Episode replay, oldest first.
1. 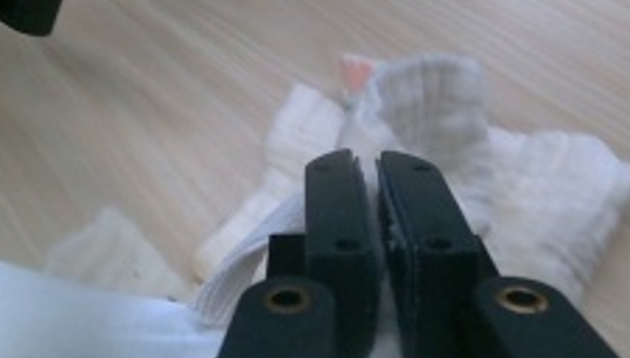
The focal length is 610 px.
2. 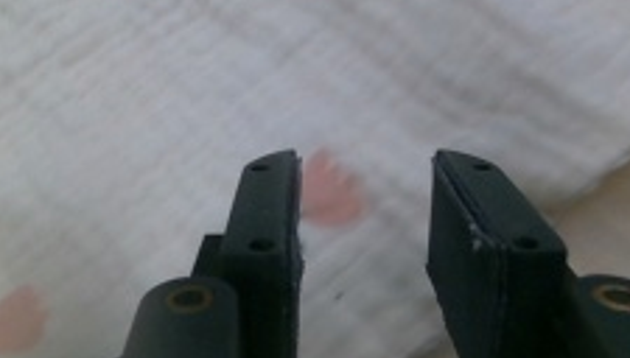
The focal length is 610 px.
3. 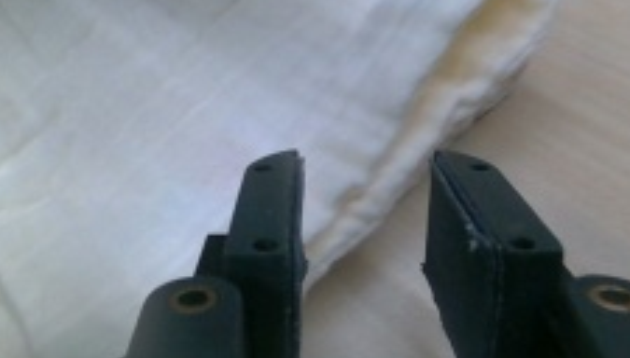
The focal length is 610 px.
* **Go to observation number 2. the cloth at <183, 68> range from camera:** 15.3 centimeters.
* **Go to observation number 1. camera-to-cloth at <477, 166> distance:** 20.0 centimeters.
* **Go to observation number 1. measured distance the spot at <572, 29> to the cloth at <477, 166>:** 13.3 centimeters.
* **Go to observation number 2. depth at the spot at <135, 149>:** 14.7 centimeters.
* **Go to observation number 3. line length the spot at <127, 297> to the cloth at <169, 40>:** 6.6 centimeters.
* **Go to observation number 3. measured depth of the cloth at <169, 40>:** 15.2 centimeters.
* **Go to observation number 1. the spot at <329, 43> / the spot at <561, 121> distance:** 11.8 centimeters.
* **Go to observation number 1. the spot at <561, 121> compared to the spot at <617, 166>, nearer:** The spot at <617, 166>.
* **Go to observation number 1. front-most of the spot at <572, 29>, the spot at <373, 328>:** The spot at <373, 328>.
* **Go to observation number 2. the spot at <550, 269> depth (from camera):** 7.2 centimeters.
